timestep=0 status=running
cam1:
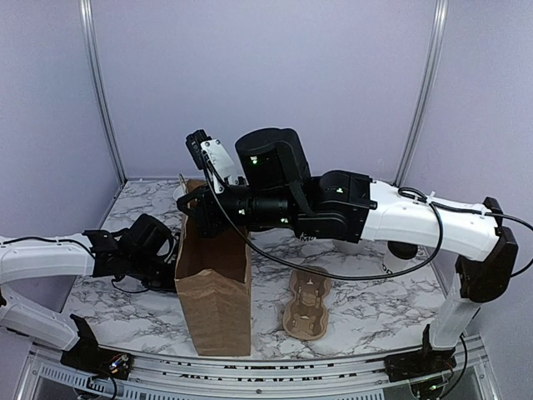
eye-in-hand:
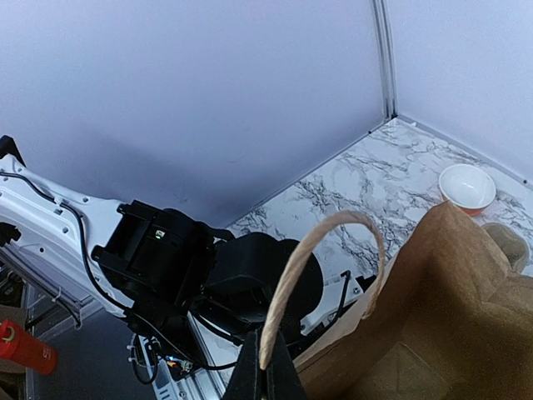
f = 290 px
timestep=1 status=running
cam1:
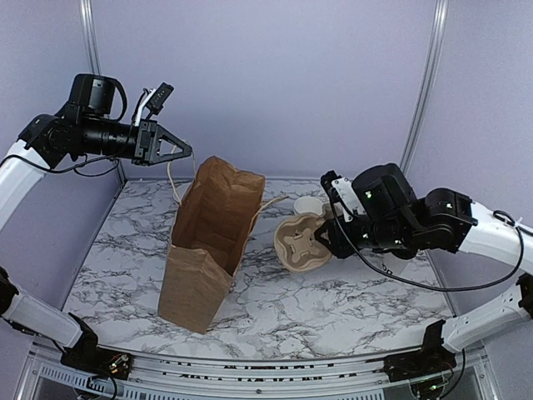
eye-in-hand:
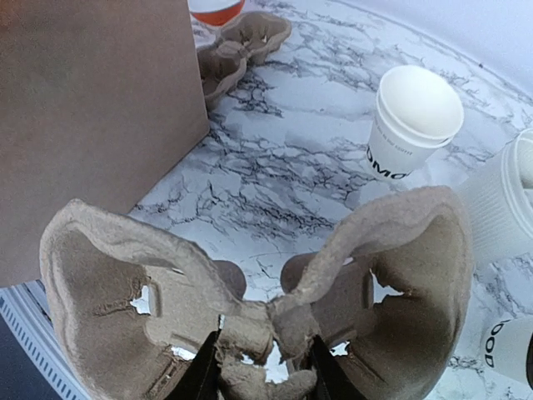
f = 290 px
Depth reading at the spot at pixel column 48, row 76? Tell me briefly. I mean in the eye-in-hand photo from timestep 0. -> The depth is 36 cm.
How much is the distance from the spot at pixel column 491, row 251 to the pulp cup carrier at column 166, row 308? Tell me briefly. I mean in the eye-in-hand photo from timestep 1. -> About 30 cm, straight-line.
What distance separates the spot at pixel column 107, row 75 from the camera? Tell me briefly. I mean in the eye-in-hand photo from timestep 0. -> The camera is 41 cm from the spot at pixel column 107, row 75.
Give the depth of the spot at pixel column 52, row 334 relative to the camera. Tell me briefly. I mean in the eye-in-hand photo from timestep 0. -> The spot at pixel column 52, row 334 sits about 55 cm away.
